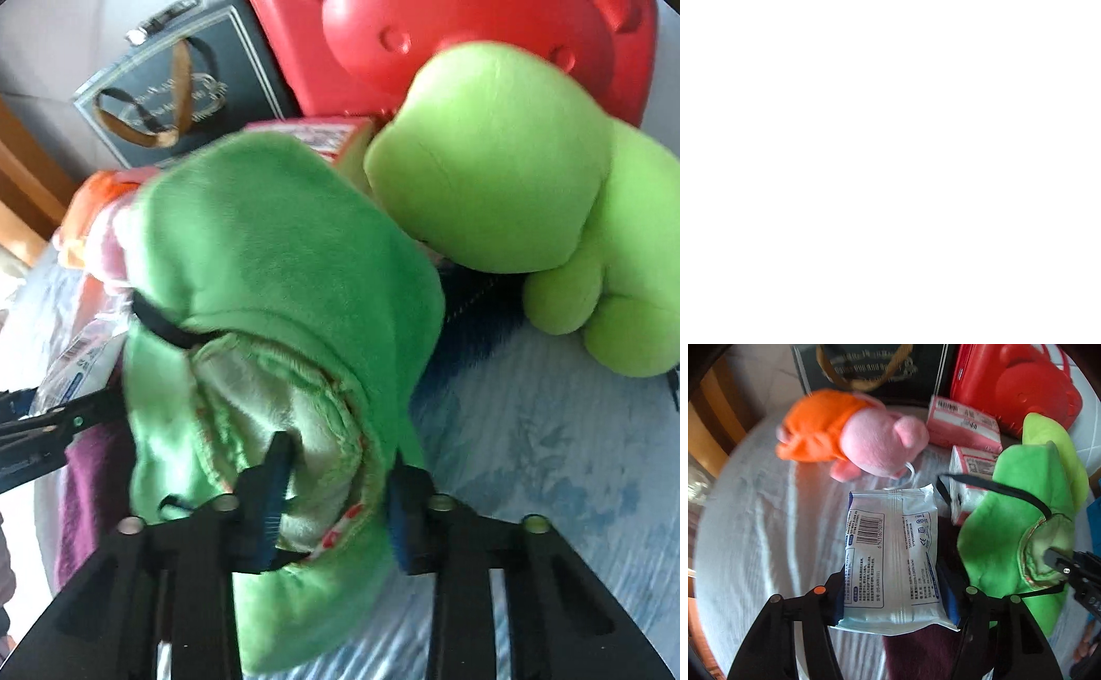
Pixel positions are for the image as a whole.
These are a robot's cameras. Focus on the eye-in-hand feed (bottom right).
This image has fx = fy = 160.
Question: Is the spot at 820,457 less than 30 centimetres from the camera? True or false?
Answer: true

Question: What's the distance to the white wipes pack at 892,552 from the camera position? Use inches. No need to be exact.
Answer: 4

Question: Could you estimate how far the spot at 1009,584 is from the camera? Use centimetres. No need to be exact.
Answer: 9

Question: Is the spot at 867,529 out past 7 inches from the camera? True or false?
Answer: false

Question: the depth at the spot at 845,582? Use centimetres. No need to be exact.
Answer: 9

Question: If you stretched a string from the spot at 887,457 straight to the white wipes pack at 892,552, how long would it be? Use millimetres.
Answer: 90

